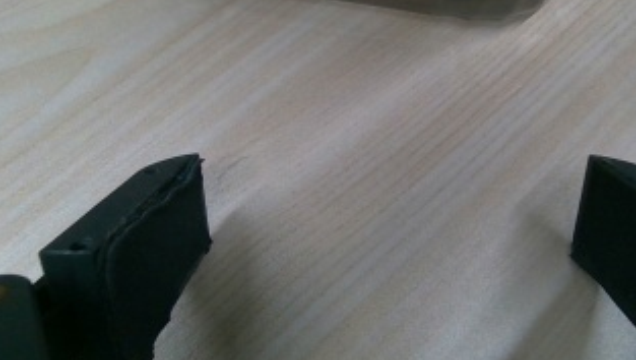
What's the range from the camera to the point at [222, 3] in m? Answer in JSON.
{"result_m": 0.137}

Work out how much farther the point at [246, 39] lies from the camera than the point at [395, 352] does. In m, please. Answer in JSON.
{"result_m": 0.037}

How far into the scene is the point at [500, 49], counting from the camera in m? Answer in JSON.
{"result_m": 0.123}

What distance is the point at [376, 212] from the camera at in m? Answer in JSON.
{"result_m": 0.106}

